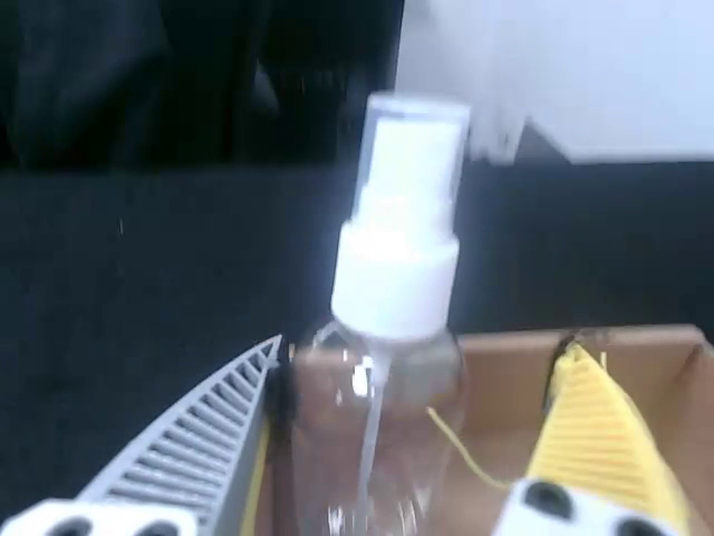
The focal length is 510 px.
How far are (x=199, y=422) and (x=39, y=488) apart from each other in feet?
0.444

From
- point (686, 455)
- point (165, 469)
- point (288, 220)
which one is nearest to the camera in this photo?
point (165, 469)

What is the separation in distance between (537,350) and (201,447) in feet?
0.473

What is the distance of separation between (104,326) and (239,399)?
17.6 cm

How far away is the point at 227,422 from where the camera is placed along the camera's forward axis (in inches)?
3.77

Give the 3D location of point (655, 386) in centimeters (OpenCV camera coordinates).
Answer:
(11.6, 4.7, 19.0)

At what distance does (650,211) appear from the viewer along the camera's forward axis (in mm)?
365

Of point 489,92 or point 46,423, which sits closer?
point 46,423

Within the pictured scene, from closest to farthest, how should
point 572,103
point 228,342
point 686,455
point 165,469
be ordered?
point 165,469 → point 686,455 → point 228,342 → point 572,103

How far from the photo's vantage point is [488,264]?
12.18 inches

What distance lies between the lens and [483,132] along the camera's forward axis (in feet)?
4.538

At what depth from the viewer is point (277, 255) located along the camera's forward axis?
30.2 cm

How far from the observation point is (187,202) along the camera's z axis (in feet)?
1.121

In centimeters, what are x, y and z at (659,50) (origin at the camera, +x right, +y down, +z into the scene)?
(51.0, -34.0, 82.0)

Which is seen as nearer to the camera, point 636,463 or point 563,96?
point 636,463

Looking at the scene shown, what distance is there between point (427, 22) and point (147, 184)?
150.1 centimetres

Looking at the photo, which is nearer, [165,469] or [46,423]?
[165,469]

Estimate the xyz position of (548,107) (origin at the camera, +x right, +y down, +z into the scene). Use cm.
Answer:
(44.6, -33.5, 111.3)

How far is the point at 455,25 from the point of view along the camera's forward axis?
1455 millimetres

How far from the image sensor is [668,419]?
0.639ft

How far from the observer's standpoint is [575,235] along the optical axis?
33.8cm

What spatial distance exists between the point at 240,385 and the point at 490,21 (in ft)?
4.611

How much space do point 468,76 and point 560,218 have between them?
1.192 metres
